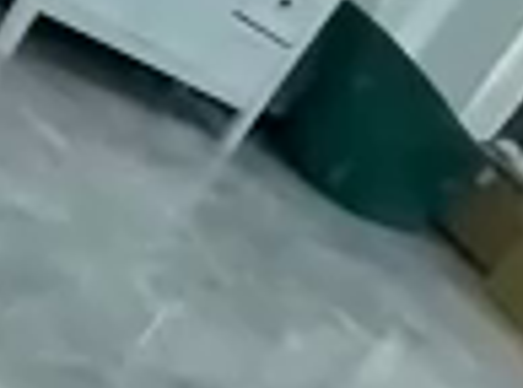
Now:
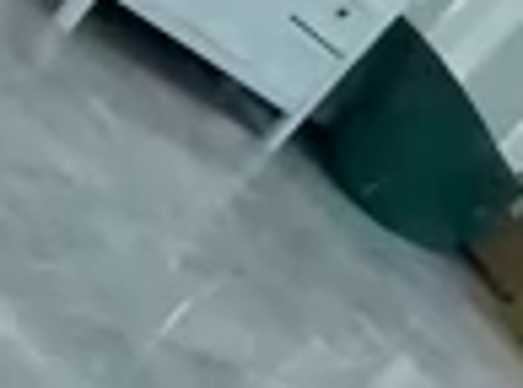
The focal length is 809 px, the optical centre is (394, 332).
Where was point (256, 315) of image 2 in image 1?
[231, 325]
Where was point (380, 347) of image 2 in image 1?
[359, 338]
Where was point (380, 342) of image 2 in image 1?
[359, 332]
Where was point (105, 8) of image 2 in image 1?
[42, 27]
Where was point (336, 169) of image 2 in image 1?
[298, 159]
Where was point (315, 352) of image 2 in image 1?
[295, 353]
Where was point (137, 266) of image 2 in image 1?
[105, 297]
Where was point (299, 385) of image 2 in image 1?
out of view
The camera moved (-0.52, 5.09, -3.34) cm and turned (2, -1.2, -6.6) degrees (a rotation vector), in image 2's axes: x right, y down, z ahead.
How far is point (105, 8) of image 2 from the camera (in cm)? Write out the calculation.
Match in image 1: (42, 27)
Lens distortion: too large to triangulate
Depth by eye ≈ 264.3 cm
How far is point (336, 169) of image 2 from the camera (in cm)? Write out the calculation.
Match in image 1: (298, 159)
Lens distortion: small
With the camera's turn undone = (298, 159) rotated by (-2, 1.2, 6.6) degrees = (334, 180)
Parallax in y = 180 - 169 = 11 px
Pixels from centre = 180 - 332 = -152 px
Depth = (focal length · move down - pixels from centre · move ahead) / parallax = (809 · 5.09 - (-152) · (-3.34)) / 11 = (4117.81 - 507.68) / 11 = 3610.13 / 11 = 328.2 cm
